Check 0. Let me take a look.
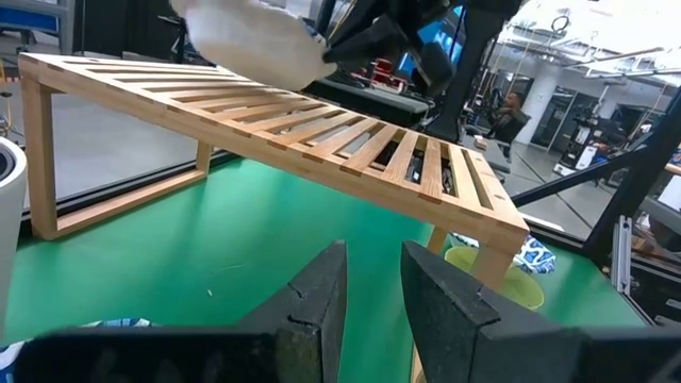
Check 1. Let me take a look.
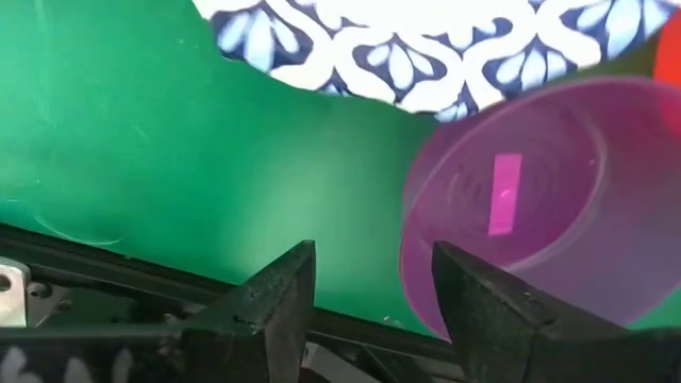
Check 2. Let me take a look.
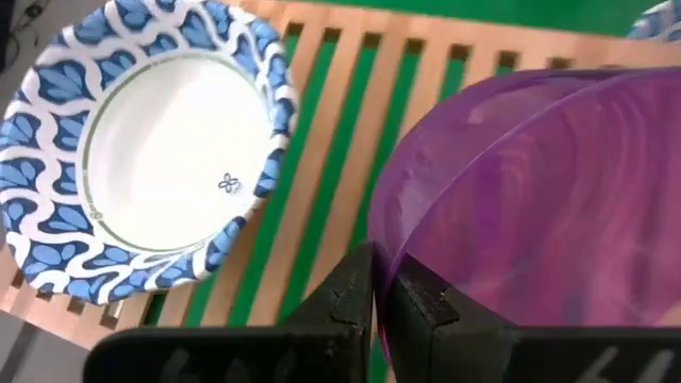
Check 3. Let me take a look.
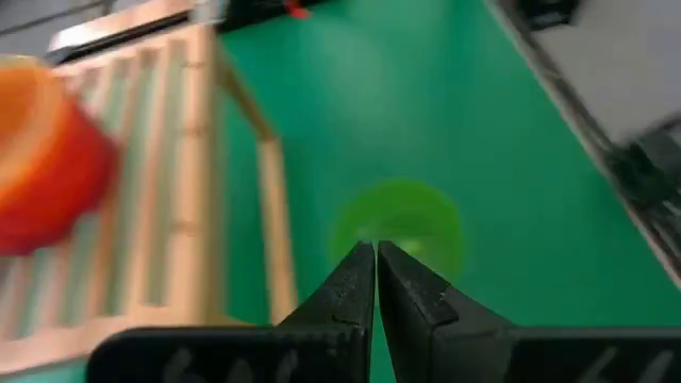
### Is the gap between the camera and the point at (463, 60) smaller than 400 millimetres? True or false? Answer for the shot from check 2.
True.

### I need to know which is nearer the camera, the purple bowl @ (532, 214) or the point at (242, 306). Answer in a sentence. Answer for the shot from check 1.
The nearer to the camera, of the purple bowl @ (532, 214) and the point at (242, 306), is the point at (242, 306).

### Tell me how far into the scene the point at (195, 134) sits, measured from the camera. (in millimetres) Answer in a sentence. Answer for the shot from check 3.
Seen from the camera, the point at (195, 134) lies at a depth of 221 millimetres.

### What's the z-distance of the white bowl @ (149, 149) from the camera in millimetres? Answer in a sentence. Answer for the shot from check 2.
From the lens, the white bowl @ (149, 149) is about 202 millimetres away.

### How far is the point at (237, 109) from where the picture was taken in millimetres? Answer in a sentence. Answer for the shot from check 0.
The estimated depth of the point at (237, 109) from the camera is 284 millimetres.

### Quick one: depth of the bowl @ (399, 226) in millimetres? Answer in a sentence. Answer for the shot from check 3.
The depth at the bowl @ (399, 226) is 335 millimetres.

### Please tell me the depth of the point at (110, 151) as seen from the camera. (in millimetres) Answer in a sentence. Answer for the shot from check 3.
The camera sees the point at (110, 151) at a depth of 217 millimetres.

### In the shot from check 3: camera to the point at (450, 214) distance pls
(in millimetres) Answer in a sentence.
The estimated depth of the point at (450, 214) from the camera is 311 millimetres.

